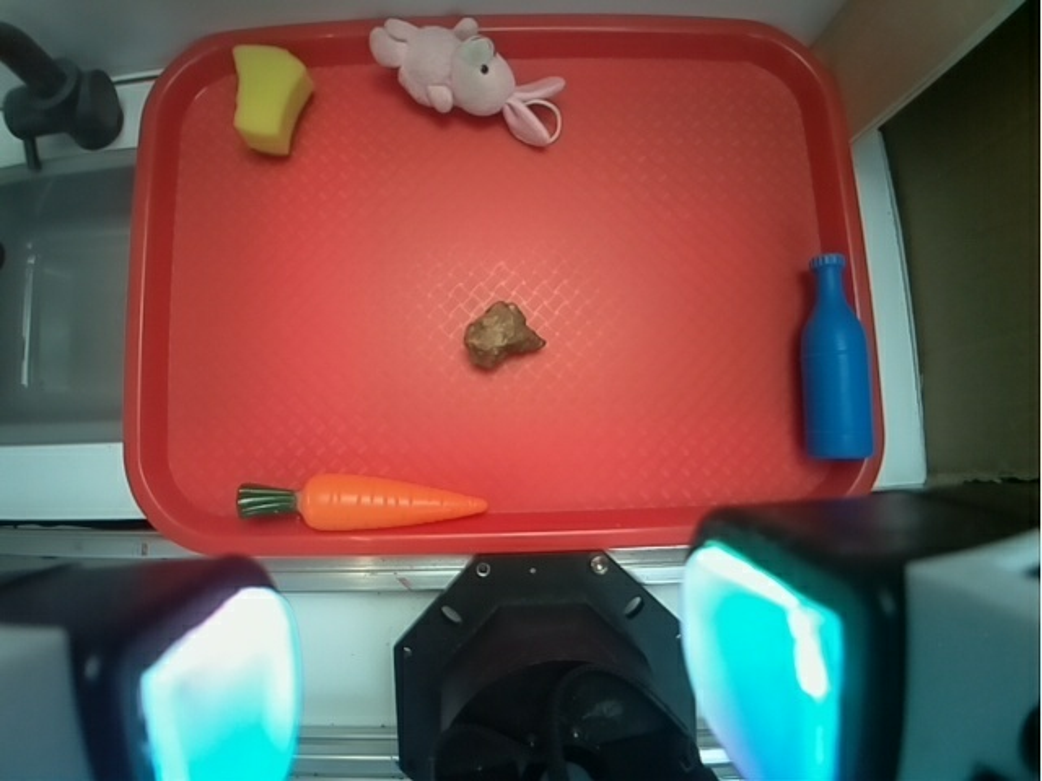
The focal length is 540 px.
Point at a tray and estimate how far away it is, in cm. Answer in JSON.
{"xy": [686, 197], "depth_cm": 31.8}
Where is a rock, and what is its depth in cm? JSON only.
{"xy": [500, 331], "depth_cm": 29.6}
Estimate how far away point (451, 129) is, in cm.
31.9
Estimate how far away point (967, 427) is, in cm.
29.3
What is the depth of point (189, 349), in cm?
30.7
